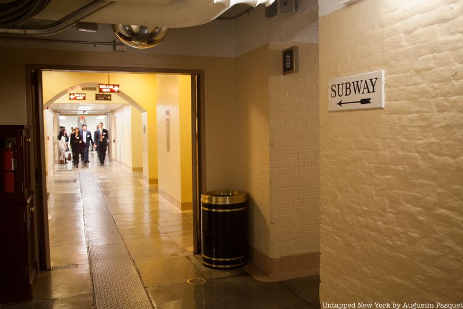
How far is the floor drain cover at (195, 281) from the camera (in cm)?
478.1
